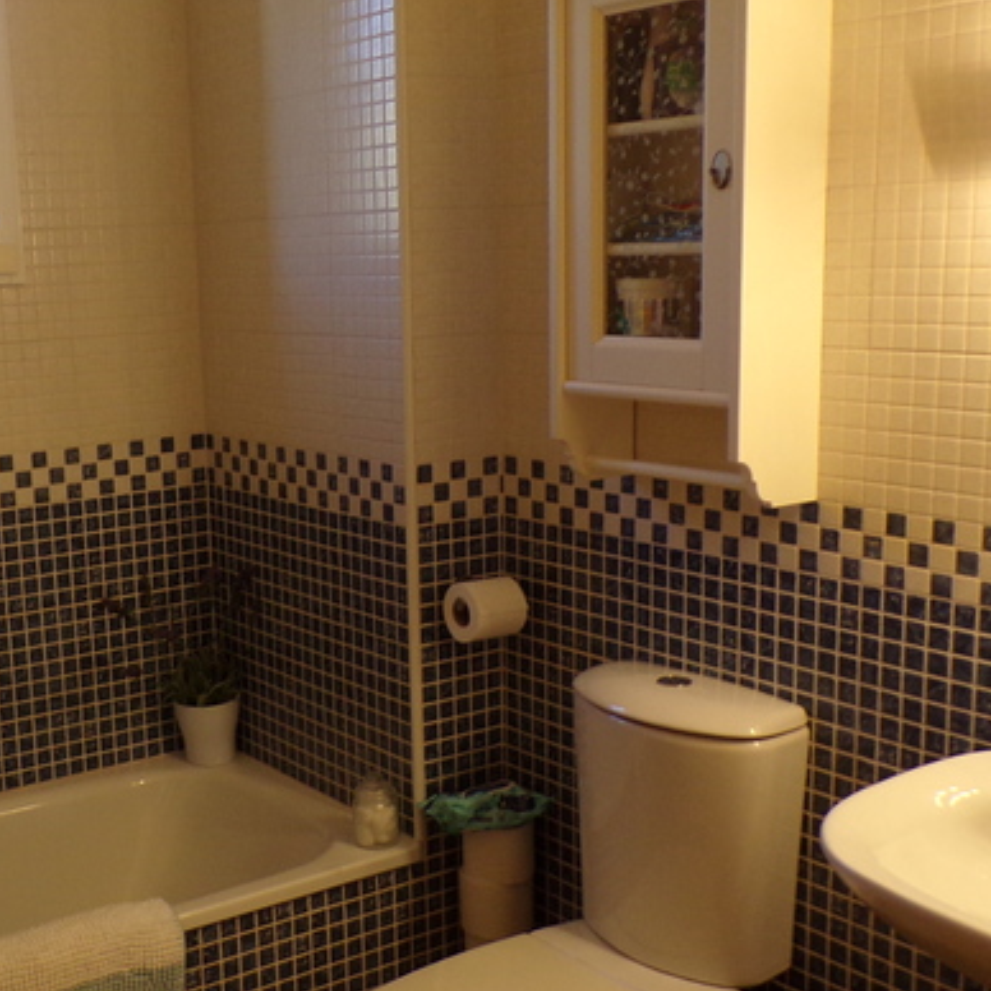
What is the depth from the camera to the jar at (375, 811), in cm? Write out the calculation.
Opposite edges: (372, 772), (374, 848)
Physical span across the line of sight ≈ 12.5 cm
Apparent span = √((374 − 372)² + (848 − 772)²) = 76 px
Focal length ≈ 1590 px
Depth = focal length × physical span ÷ apparent span = 1590 × 12.5 ÷ 76 = 261.5 cm
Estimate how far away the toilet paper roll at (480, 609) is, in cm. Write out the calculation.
Opposite edges: (442, 609), (529, 609)
Physical span across the line of sight ≈ 14.0 cm
Apparent span = 529 − 442 = 87 px
Depth = focal length × physical span ÷ apparent span = 1590 × 14.0 ÷ 87 = 255.9 cm
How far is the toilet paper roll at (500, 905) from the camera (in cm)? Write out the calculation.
Opposite edges: (469, 875), (469, 948)
Physical span across the line of sight ≈ 11.3 cm
Apparent span = 948 − 875 = 73 px
Depth = focal length × physical span ÷ apparent span = 1590 × 11.3 ÷ 73 = 246.1 cm
